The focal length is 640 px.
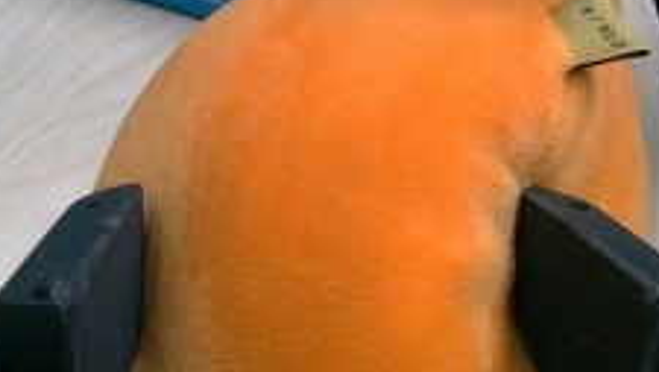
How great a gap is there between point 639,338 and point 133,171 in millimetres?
73

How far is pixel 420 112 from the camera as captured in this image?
0.088 meters

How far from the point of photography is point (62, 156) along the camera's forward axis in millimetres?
217

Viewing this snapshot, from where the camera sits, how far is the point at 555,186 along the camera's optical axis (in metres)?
0.098

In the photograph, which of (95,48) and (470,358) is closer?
(470,358)

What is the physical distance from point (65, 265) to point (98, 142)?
16.6 centimetres

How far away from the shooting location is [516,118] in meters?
0.092

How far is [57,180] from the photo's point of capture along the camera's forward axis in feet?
0.682

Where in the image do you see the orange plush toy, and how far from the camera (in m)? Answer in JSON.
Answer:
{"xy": [352, 244], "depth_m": 0.083}

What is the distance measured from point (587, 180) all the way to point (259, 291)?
2.13 inches

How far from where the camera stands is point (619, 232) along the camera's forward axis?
0.082m

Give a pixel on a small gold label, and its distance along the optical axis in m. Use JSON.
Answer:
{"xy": [598, 27], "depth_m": 0.098}

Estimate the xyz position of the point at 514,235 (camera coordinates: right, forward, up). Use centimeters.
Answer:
(2.6, 9.2, -0.7)

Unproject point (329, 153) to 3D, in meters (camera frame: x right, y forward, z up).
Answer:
(0.000, 0.086, 0.004)

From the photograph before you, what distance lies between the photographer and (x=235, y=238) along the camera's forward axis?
84 millimetres

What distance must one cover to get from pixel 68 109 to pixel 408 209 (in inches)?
7.42

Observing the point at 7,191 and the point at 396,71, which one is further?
the point at 7,191

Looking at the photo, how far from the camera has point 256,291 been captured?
0.269ft

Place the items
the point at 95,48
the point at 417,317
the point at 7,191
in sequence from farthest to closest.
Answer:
the point at 95,48, the point at 7,191, the point at 417,317
